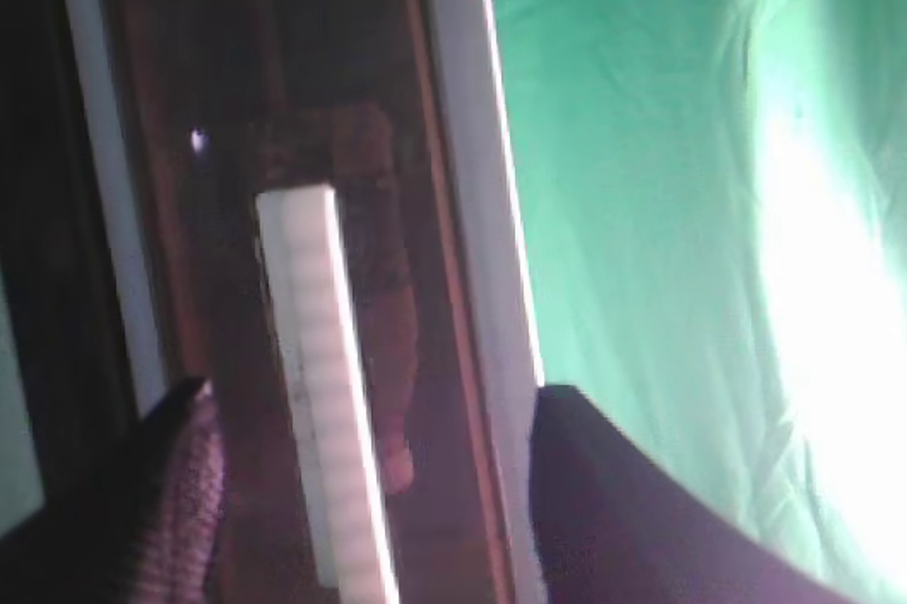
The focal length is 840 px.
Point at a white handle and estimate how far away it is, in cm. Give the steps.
Pixel: (298, 219)
Opposite edges: (294, 417), (366, 405)
Apparent span = √((366 - 294)² + (417 - 405)²) = 73 px
Real span ≈ 1.7 cm
Depth = focal length · real span / apparent span = 840 · 1.7 / 73 = 19.6 cm
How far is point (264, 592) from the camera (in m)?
0.228
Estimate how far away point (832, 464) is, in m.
0.440
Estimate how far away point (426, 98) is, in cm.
21.4
